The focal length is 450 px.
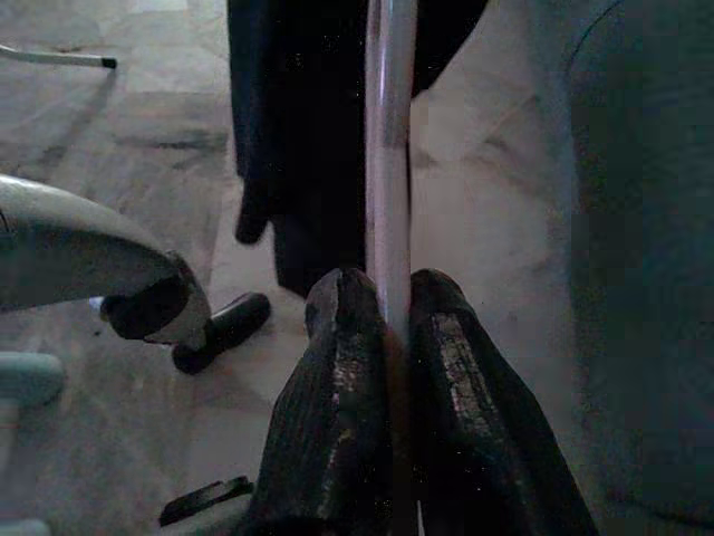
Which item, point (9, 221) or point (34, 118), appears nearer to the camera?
point (9, 221)

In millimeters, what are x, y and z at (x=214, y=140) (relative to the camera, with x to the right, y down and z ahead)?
(-278, -244, 885)

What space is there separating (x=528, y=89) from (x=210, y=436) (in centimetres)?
87.7

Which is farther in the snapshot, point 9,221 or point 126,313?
point 126,313

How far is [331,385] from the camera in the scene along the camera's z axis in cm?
6.1

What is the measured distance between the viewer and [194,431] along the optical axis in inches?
26.67

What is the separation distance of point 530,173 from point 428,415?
87.3 centimetres

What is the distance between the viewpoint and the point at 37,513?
0.662 metres

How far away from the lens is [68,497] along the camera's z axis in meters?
0.661

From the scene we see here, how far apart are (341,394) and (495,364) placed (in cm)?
2.4

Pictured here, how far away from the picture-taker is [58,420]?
706mm

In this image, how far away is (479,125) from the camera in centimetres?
88.8

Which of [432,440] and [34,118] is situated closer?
[432,440]

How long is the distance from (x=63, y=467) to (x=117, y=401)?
0.388 ft

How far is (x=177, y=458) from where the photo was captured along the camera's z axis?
2.184 ft

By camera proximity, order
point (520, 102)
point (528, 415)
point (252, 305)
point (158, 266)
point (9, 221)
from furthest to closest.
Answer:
point (520, 102), point (252, 305), point (158, 266), point (9, 221), point (528, 415)

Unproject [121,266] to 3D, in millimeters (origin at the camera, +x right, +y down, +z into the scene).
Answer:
(-186, 3, 353)

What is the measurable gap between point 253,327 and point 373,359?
69.0cm

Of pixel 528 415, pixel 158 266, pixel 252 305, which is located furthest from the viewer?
pixel 252 305

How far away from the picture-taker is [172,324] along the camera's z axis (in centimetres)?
46.6

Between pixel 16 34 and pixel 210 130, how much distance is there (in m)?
0.611

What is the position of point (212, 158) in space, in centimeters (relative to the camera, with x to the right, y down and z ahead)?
(-27.7, -20.5, 86.9)

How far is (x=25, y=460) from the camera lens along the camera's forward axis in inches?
27.15
